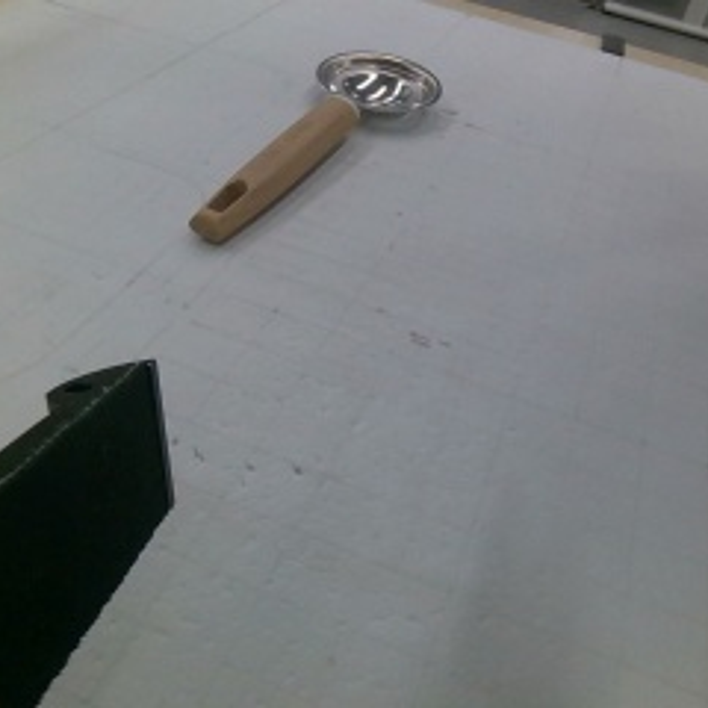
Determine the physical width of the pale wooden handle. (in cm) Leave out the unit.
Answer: 2.1
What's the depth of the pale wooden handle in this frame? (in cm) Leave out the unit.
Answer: 30.8
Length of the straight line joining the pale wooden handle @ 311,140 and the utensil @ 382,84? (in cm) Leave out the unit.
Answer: 9.5
